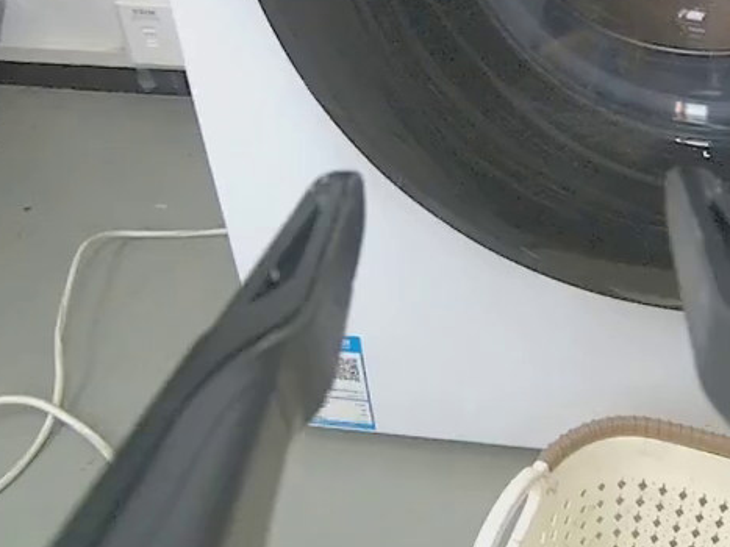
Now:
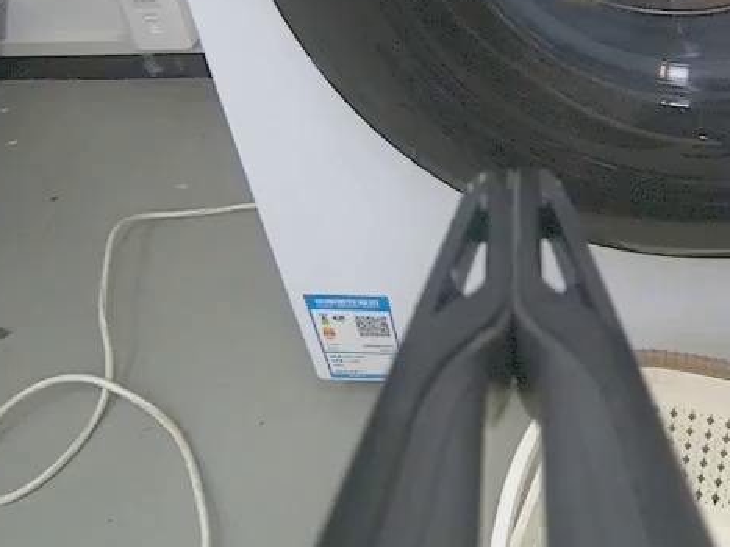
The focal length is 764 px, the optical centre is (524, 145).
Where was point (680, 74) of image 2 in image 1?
[698, 111]
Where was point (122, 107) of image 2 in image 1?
[111, 120]
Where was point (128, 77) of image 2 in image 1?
[121, 91]
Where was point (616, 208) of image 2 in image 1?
[611, 254]
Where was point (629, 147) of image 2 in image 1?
[633, 190]
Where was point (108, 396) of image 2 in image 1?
[53, 423]
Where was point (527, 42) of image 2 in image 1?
[530, 68]
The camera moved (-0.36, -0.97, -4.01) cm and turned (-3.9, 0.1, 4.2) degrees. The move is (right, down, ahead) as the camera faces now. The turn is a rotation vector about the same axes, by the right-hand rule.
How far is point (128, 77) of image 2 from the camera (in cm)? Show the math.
Same point in image 1: (121, 91)
Lens distortion: small
Corrected for the turn = (121, 91) rotated by (3.9, -0.1, -4.2) degrees = (112, 68)
Parallax in x = 112 − 128 = -16 px
Pixels from centre = 112 − 524 = -412 px
Depth = (focal length × move right − pixels from centre × move ahead) ÷ parallax = (764 × (-0.36) − (-412) × (-4.01)) ÷ (-16) = (-275.04 − 1652.12) ÷ (-16) = -1927.16 ÷ (-16) = 120.4 cm
